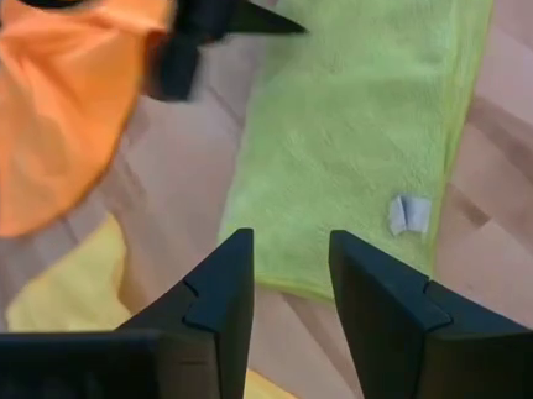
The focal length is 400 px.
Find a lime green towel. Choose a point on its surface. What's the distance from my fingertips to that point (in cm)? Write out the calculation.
Where the fingertips would meet: at (302, 246), depth ≈ 10.9 cm
Lime green towel: at (362, 90), depth ≈ 27.8 cm
Forward = object depth - fingertip depth = 27.8 - 10.9 = 16.9 cm
Right of the fingertips ≈ 5.8 cm
Down from the fingertips ≈ -7.9 cm
Straight-line distance = sqrt(forward^2 + right^2 + down^2) = sqrt(16.9^2 + 5.8^2 + (-7.9)^2) = 19.5 cm
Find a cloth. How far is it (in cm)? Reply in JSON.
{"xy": [66, 82], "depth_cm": 38.4}
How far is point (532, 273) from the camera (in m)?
0.216
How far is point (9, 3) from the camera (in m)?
0.450
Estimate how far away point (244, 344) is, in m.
0.082
